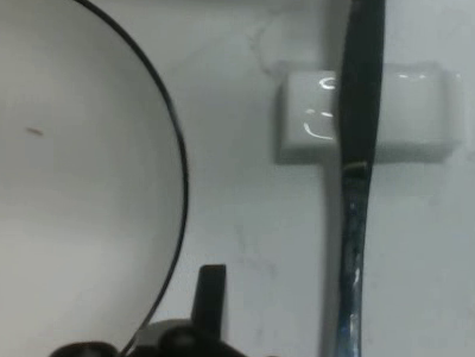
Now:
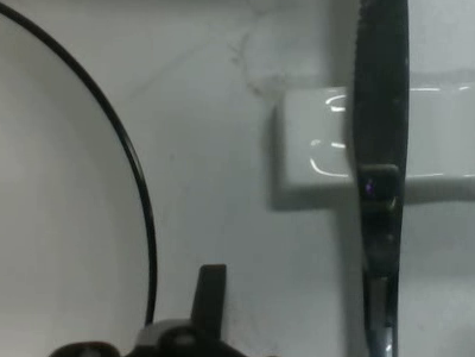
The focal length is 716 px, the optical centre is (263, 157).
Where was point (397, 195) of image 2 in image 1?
[368, 157]
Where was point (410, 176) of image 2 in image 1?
[380, 141]
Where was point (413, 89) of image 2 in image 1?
[386, 76]
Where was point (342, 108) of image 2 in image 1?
[332, 87]
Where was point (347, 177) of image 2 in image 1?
[332, 140]
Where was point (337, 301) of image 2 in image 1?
[321, 234]
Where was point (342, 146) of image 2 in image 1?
[330, 116]
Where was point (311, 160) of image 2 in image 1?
[306, 125]
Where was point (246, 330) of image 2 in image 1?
[251, 252]
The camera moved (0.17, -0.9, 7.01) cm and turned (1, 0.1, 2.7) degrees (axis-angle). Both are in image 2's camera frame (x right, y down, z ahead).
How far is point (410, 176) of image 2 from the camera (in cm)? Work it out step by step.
Same point in image 1: (380, 141)
Lens distortion: small
Without the rotation = (380, 141) rotated by (-1, -0.1, -2.7) degrees = (378, 148)
Parallax in x = 378 − 410 = -32 px
Pixels from centre = 378 − 263 = 115 px
Depth = (focal length × move right − pixels from centre × move ahead) / parallax = (716 × 0.17 − 115 × 7.01) / (-32) = (121.72 − 806.15) / (-32) = -684.43 / (-32) = 21.4 cm
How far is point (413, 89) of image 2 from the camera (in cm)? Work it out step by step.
Same point in image 1: (386, 76)
Lens distortion: small
Without the rotation = (386, 76) rotated by (-1, -0.1, -2.7) degrees = (381, 83)
Parallax in x = 381 − 413 = -32 px
Pixels from centre = 381 − 263 = 118 px
Depth = (focal length × move right − pixels from centre × move ahead) / parallax = (716 × 0.17 − 118 × 7.01) / (-32) = (121.72 − 827.18) / (-32) = -705.46 / (-32) = 22.0 cm
